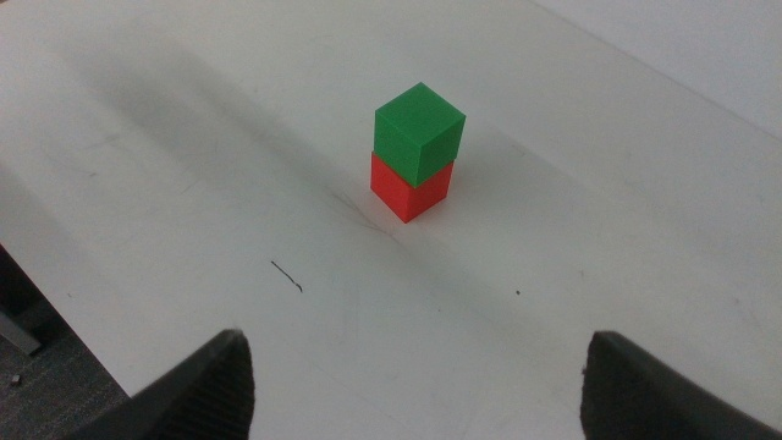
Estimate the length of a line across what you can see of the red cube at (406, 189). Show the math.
Physical span ≈ 6.8 cm
Edge pixels: (371, 186), (446, 194)
Apparent span = √((446 - 371)² + (194 - 186)²) = 75 px
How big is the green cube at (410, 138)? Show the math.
Physical span ≈ 6.7 cm
Edge pixels: (387, 164), (445, 101)
Apparent span = √((445 - 387)² + (164 - 101)²) = 86 px
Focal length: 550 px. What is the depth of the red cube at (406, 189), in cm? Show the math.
Distance = focal length × physical span / apparent span = 550 × 6.8 / 75 = 49.9 cm
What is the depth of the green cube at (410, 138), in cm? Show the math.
Distance = focal length × physical span / apparent span = 550 × 6.7 / 86 = 42.8 cm
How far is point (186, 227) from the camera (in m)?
0.468
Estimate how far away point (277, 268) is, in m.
0.452
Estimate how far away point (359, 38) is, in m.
0.625
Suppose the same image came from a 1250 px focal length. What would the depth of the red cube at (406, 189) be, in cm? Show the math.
Distance = focal length × physical span / apparent span = 1250 × 6.8 / 75 = 113.3 cm
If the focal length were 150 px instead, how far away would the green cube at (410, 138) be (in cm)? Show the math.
Distance = focal length × physical span / apparent span = 150 × 6.7 / 86 = 11.7 cm
